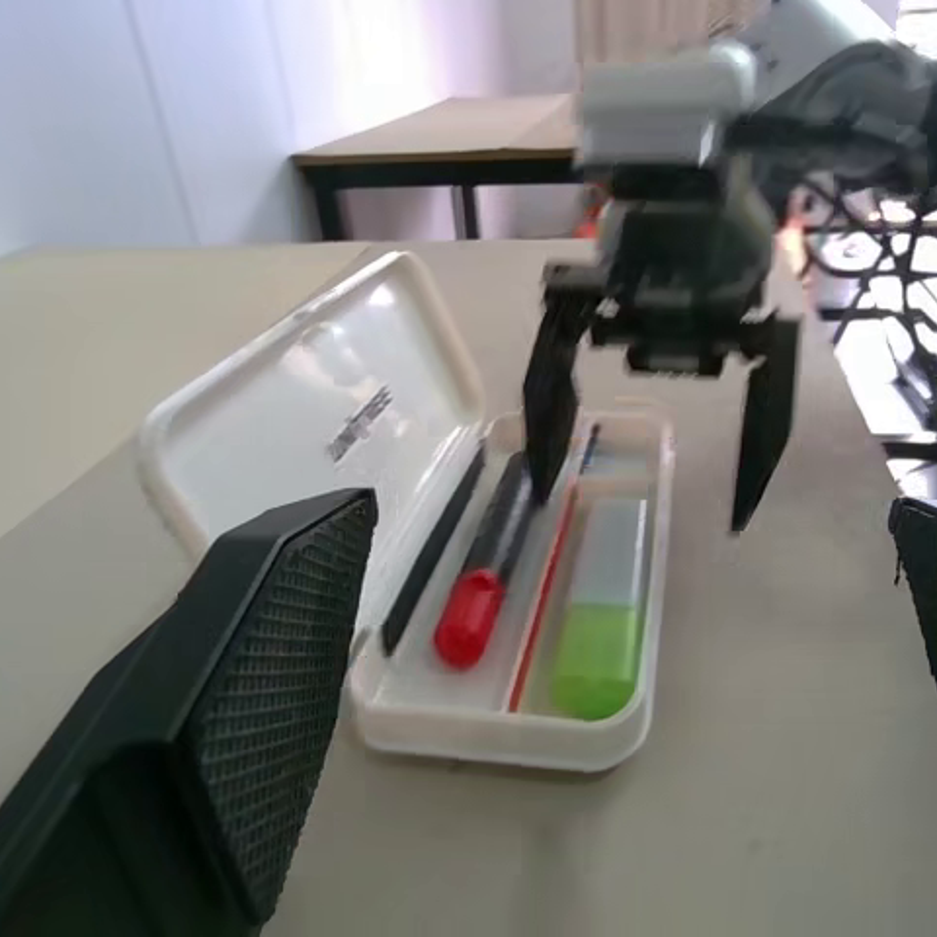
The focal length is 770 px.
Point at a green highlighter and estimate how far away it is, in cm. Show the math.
Pixel: (598, 645)
Edges: (568, 601), (641, 615)
Size in pixels = √((641 - 568)² + (615 - 601)²) = 74 px
Actual size ≈ 2.3 cm
Depth = focal length · actual size / size in pixels = 770 · 2.3 / 74 = 23.9 cm
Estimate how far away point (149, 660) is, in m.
0.062
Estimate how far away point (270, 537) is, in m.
0.076
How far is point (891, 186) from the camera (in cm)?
33.9
